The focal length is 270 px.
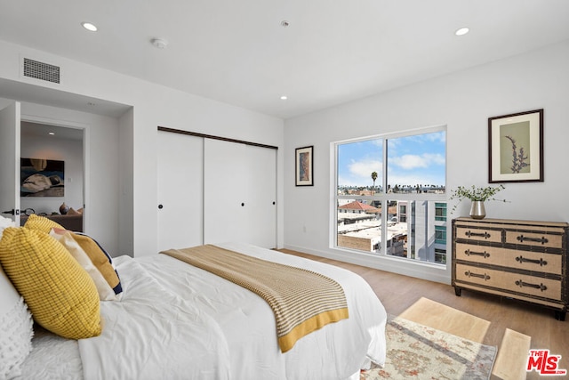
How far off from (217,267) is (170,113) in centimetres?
276

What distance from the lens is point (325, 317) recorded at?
1.40 metres

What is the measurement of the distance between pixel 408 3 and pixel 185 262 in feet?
8.72

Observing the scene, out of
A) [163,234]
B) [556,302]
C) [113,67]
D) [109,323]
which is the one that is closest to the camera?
[109,323]

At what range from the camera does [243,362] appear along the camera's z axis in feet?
3.55

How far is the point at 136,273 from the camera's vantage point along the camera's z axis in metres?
1.72

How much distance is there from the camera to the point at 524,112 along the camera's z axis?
280cm

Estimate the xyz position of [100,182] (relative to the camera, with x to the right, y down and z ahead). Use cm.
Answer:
(-259, -10, 377)

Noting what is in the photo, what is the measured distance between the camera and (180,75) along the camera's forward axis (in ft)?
11.0

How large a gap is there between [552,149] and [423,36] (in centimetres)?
171

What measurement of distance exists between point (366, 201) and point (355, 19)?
271 centimetres

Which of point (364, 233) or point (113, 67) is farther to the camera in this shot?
point (364, 233)

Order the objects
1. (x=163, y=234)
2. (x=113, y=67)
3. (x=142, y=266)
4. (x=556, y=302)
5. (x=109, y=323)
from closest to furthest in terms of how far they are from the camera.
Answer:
(x=109, y=323), (x=142, y=266), (x=556, y=302), (x=113, y=67), (x=163, y=234)

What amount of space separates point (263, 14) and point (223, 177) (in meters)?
2.68

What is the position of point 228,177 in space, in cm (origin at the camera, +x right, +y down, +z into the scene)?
(-94, -21, 452)

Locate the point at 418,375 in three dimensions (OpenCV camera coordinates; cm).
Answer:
(81, 113, 163)

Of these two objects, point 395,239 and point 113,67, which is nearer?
point 113,67

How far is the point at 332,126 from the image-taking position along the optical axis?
457 centimetres

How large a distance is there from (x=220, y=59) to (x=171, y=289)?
8.22 ft

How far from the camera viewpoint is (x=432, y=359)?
1.78m

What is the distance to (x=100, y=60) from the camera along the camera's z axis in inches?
117

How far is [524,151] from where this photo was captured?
9.21 feet

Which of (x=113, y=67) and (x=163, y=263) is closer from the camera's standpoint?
(x=163, y=263)
